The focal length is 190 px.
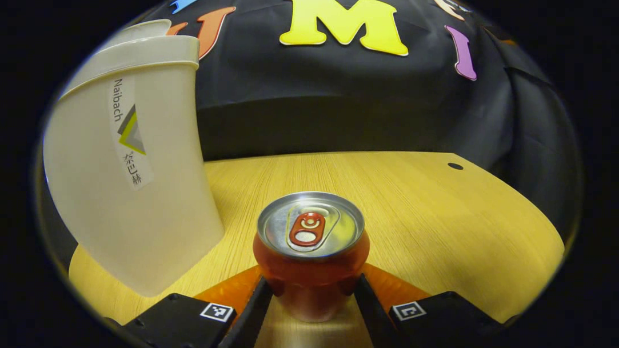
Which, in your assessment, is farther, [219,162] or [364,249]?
[219,162]

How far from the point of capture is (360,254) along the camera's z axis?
3.18 inches

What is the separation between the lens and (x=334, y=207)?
0.094 m

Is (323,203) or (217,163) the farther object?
(217,163)

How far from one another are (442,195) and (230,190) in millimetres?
425

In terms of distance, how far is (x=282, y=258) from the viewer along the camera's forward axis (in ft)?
0.246

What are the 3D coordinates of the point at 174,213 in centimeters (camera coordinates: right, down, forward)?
(-13.3, 4.0, 13.9)

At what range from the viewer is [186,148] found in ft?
0.489

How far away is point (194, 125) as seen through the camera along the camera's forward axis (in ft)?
0.513

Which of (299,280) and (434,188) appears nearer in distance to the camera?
(299,280)

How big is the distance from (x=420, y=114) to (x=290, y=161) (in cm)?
41.9

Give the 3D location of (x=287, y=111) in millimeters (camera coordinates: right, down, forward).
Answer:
(-54, -175, 427)

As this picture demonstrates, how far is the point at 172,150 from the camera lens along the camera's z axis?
0.131 metres

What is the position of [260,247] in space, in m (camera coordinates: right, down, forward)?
(-0.025, 0.041, 0.083)

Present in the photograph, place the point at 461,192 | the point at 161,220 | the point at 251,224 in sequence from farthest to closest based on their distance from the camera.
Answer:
the point at 461,192
the point at 251,224
the point at 161,220

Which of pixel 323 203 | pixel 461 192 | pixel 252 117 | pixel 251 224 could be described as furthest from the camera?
pixel 252 117

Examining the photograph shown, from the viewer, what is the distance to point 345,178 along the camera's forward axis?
14.49 inches

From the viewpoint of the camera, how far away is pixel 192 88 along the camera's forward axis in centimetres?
14.0

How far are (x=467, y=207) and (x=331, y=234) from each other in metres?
0.320

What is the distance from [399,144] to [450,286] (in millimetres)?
491

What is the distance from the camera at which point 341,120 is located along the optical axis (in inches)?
18.07

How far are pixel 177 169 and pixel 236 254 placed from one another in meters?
0.128

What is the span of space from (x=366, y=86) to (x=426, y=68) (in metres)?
0.225
